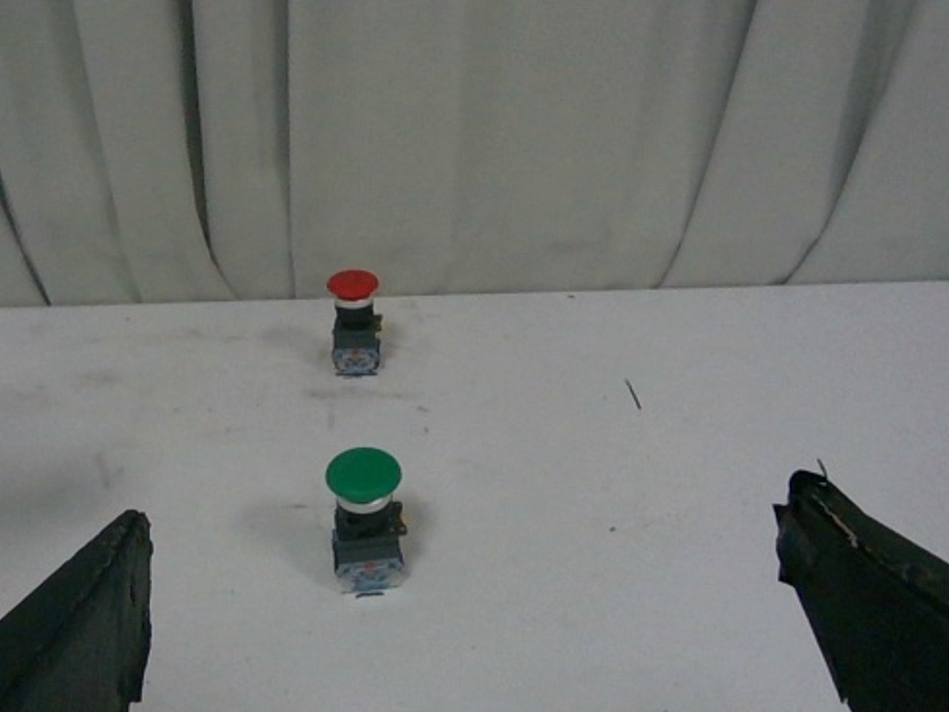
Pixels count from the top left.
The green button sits 0.296 m from the gripper's fingertips.
